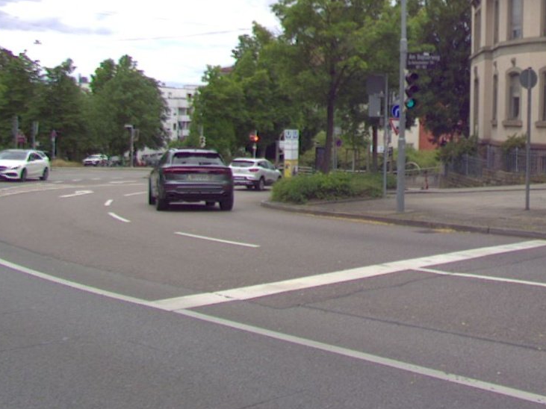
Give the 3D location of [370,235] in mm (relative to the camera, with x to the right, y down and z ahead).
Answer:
(1767, 558, 13525)

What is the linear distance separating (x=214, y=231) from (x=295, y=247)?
3.58 metres

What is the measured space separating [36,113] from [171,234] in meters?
58.7

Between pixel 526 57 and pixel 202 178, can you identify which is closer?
pixel 202 178

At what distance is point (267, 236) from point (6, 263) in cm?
435

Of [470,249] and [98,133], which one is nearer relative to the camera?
[470,249]

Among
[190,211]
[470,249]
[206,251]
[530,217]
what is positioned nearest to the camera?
[470,249]

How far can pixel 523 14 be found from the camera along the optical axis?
30.9 meters

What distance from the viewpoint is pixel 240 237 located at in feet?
46.1

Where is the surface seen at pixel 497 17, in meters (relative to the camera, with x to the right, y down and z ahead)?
(10.46, -8.50, 33.27)

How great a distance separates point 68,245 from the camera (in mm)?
13437

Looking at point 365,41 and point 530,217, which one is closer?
point 530,217

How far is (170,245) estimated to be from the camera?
1293cm

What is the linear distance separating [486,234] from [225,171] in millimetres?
9026

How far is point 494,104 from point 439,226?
22.7 metres

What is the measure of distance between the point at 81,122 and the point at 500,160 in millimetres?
46210

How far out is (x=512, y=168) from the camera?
30.3 meters

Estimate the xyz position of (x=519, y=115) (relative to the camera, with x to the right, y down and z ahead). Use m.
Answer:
(10.83, -3.76, 31.54)

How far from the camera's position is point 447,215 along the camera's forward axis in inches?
610

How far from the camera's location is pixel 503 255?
1011 centimetres

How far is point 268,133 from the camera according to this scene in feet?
251

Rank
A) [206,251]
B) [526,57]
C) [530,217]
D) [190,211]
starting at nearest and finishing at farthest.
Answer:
[206,251]
[530,217]
[190,211]
[526,57]

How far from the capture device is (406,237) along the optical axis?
512 inches
